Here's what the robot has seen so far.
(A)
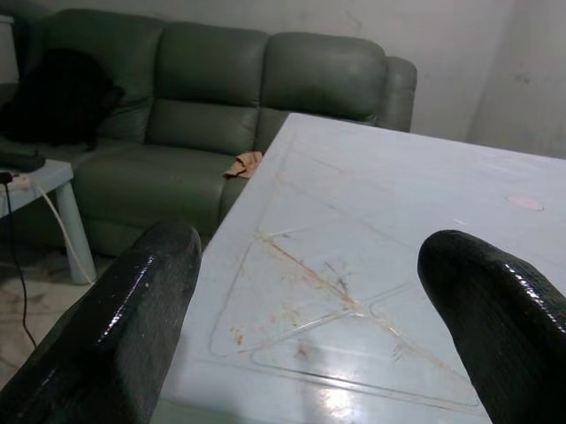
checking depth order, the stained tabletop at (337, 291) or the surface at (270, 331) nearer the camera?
surface at (270, 331)
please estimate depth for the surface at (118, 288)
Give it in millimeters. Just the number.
66
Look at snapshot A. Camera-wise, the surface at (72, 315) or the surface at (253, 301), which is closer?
surface at (72, 315)
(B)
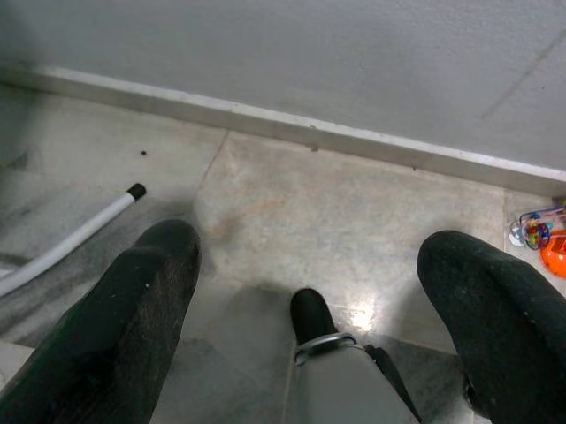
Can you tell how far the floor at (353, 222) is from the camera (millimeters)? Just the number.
680
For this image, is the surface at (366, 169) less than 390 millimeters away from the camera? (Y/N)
N
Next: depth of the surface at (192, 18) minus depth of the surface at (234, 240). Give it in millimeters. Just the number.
-243
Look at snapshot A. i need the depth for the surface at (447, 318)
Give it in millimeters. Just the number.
89
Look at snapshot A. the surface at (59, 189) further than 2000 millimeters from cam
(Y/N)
N
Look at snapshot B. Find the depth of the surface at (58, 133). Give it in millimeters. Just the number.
746
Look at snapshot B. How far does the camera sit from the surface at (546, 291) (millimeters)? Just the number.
66
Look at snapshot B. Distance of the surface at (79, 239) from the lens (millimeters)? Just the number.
613
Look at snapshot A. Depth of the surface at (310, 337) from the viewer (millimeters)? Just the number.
230
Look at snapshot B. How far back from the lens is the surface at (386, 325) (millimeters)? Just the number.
647
